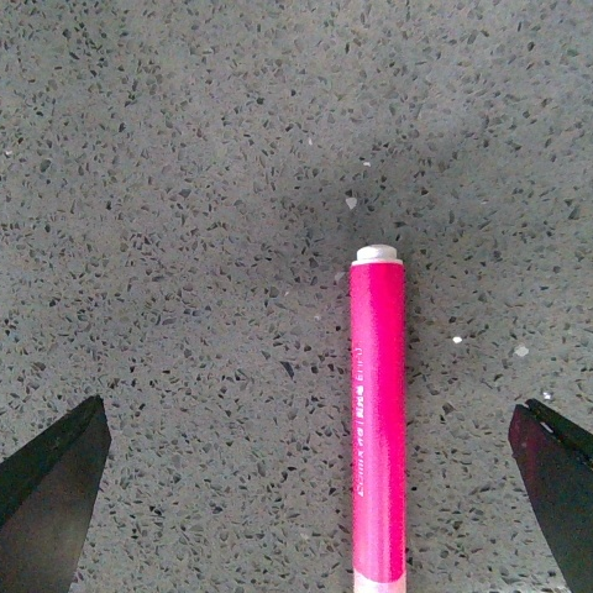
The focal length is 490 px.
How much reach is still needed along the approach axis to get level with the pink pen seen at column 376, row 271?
5.0 cm along the approach axis.

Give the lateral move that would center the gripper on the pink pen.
Estimate: 2.5 cm to the right.

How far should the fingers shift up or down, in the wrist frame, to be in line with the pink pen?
The pink pen is 0.8 cm up.

